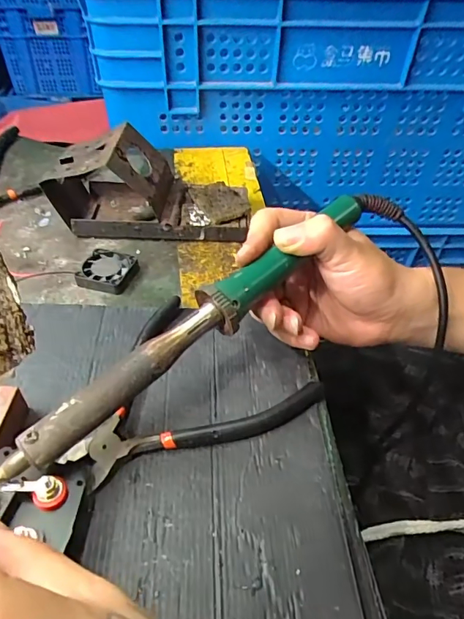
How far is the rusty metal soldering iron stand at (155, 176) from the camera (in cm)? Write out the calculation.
Edges: (42, 190), (248, 197)
True size ≈ 19.0 cm
Size in the image = √((248 - 42)² + (197 - 190)²) = 206 px
Focal length ≈ 460 px
Depth = focal length × true size / size in the image = 460 × 19.0 / 206 = 42.4 cm
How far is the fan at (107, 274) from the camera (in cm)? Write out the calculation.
Edges: (81, 265), (135, 276)
True size ≈ 4.5 cm
Size in the image = √((135 - 81)² + (276 - 265)²) = 55 px
Depth = focal length × true size / size in the image = 460 × 4.5 / 55 = 37.6 cm
